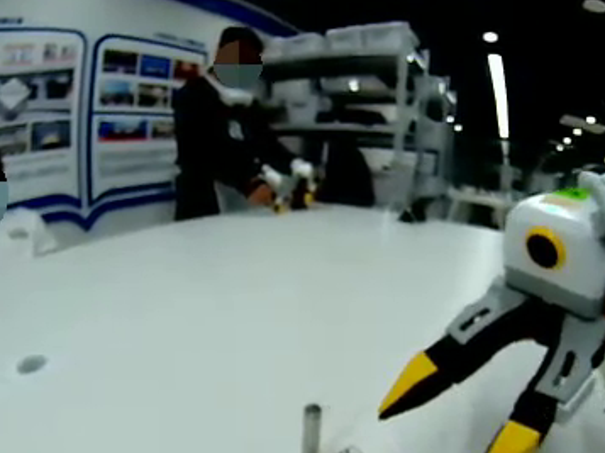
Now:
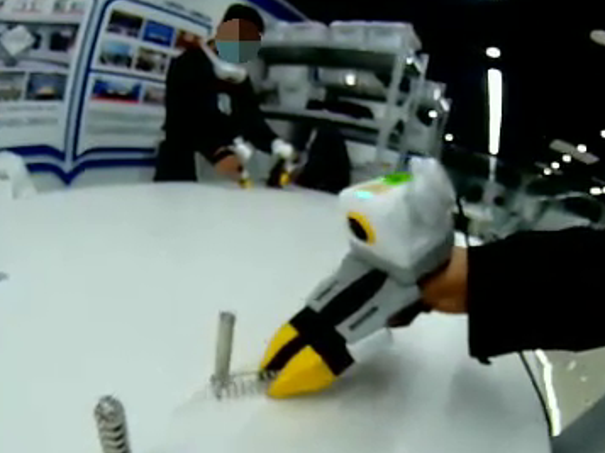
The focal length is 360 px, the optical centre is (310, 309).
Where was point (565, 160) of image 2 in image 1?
[576, 134]
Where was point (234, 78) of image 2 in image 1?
[242, 103]
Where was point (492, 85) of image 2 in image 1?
[494, 70]
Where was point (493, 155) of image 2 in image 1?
[505, 139]
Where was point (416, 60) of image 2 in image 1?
[417, 57]
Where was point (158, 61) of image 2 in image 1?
[160, 95]
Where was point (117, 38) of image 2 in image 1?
[115, 77]
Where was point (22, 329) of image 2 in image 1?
[77, 430]
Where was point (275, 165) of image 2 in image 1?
[297, 185]
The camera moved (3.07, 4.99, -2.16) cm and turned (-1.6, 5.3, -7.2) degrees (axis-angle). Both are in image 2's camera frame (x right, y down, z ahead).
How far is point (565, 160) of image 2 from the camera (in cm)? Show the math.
In image 1: (576, 134)
Lens distortion: too large to triangulate
Estimated depth ≈ 425.7 cm
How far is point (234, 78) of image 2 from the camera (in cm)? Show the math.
In image 1: (242, 103)
Lens distortion: too large to triangulate
Estimated depth ≈ 130.3 cm
